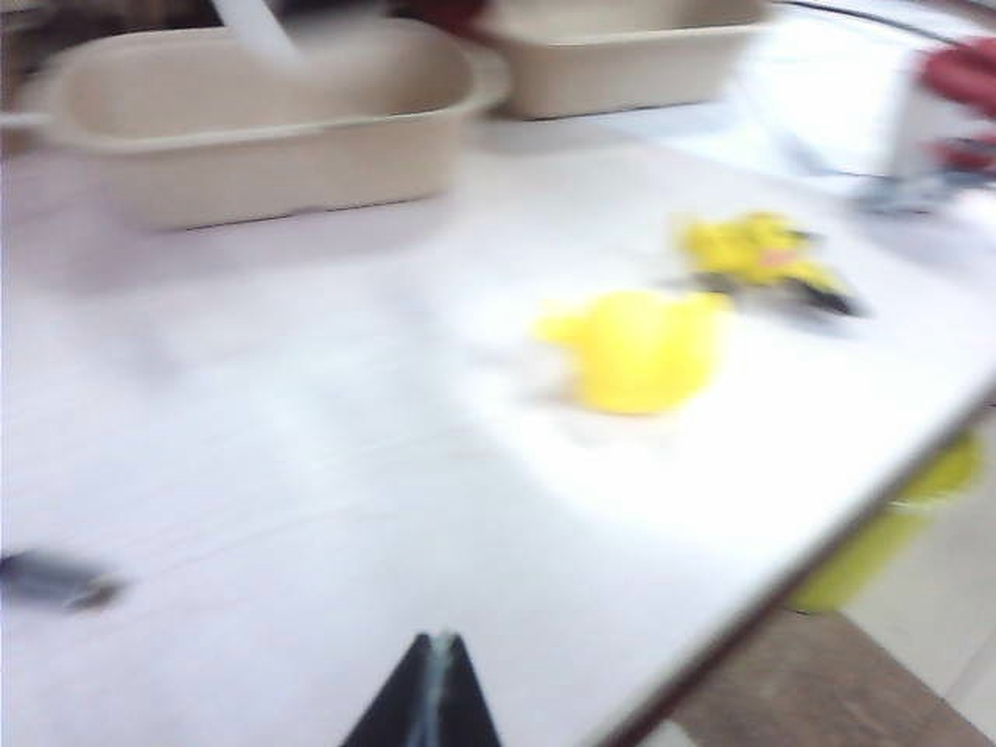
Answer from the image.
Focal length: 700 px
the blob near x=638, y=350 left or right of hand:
right
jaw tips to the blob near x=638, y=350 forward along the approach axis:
13.7 cm
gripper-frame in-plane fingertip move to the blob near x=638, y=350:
right by 4.9 cm, down by 2.3 cm
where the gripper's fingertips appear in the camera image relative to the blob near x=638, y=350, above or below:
below
